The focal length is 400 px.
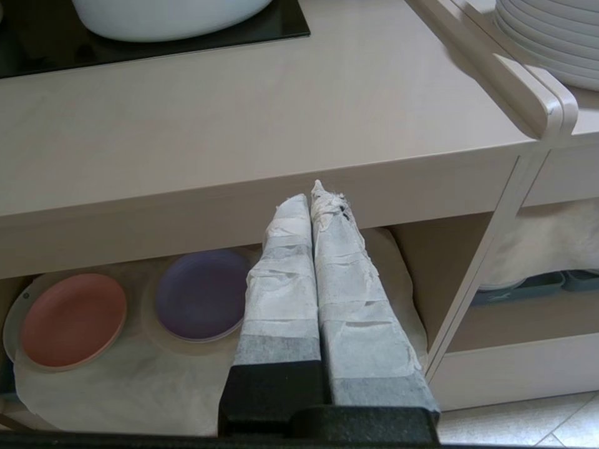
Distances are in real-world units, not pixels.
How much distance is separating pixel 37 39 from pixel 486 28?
23.87 inches

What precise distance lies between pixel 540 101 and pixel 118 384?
0.721 metres

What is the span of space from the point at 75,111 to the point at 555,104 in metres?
0.477

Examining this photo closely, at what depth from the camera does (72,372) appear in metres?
0.663

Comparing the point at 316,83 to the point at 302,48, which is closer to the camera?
the point at 316,83

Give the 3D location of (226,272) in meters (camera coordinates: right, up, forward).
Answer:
(-0.142, -0.093, 0.765)

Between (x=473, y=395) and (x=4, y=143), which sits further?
(x=473, y=395)

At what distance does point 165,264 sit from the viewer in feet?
2.528

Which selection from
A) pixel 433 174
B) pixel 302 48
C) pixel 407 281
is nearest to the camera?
pixel 433 174

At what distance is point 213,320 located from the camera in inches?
27.89

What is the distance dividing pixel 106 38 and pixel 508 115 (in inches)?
20.75

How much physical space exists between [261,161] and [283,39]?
0.800ft

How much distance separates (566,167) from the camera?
15.64 inches

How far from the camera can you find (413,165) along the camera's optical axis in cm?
35.6

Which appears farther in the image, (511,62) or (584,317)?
(584,317)

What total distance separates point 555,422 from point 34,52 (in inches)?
51.98

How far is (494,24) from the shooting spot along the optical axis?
0.448 metres

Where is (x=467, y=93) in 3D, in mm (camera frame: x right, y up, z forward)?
(166, 130, 408)

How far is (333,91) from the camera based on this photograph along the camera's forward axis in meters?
0.428

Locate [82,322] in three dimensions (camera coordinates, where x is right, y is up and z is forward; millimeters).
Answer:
(-405, -182, 720)

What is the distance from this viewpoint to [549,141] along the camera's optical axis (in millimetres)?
364

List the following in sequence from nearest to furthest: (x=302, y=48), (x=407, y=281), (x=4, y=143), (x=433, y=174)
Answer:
1. (x=433, y=174)
2. (x=4, y=143)
3. (x=302, y=48)
4. (x=407, y=281)

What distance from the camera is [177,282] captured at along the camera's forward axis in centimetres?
75.6
